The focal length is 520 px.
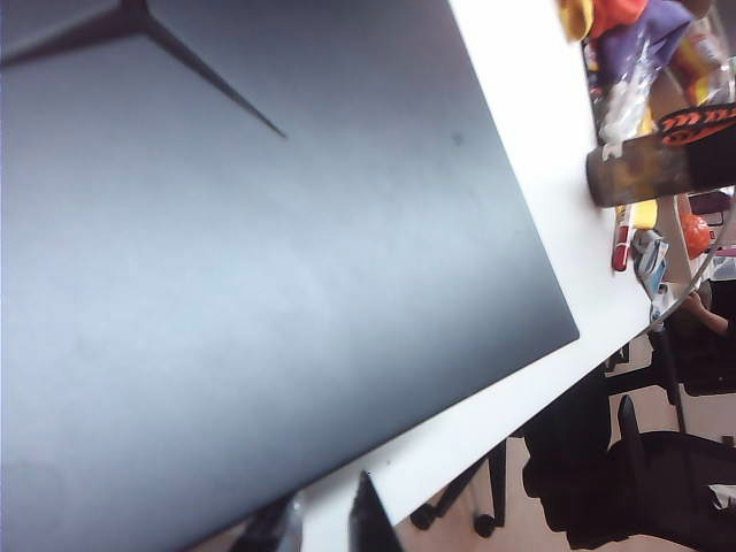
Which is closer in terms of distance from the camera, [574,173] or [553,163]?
[553,163]

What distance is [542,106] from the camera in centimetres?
52.4

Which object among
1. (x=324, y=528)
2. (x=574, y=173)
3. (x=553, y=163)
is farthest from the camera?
(x=574, y=173)

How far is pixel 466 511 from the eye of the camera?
1616 mm

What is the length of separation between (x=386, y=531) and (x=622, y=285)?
2.221ft

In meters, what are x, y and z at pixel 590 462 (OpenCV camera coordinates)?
(0.582, 0.508, 1.436)

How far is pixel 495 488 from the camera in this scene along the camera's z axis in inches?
65.06

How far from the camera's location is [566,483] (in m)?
1.358

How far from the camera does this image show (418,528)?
56.61 inches

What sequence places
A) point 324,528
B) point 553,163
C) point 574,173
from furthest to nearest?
point 574,173 > point 553,163 > point 324,528

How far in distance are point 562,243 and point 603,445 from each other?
1.234 meters

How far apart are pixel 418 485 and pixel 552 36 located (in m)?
0.521

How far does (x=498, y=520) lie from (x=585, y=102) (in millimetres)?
1405

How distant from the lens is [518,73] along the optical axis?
48.3cm

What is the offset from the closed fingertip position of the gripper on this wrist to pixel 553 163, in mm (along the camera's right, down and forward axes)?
(187, -153, 434)

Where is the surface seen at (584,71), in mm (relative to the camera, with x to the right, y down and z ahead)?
(267, -265, 677)

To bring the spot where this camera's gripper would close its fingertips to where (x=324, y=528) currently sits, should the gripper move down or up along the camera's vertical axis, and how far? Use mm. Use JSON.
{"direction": "down", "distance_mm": 67}

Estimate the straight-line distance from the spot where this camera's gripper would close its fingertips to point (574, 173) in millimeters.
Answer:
556

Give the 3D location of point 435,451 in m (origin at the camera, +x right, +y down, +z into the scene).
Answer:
(0.032, 0.097, 0.290)

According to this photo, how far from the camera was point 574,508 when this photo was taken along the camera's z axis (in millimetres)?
1353

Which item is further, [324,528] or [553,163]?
[553,163]

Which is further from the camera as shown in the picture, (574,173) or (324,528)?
(574,173)

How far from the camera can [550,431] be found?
1.350m

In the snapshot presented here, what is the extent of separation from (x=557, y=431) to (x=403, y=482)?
119.6 centimetres

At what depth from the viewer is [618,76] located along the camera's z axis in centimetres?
65.4

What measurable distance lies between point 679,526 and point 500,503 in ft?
1.867
